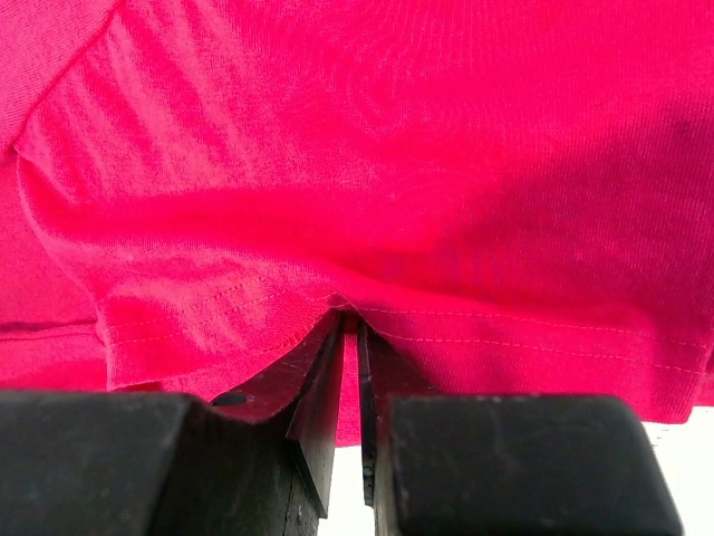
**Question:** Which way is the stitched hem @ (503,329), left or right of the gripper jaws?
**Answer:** Right

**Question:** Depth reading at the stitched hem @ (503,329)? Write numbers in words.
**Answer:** Thirteen centimetres

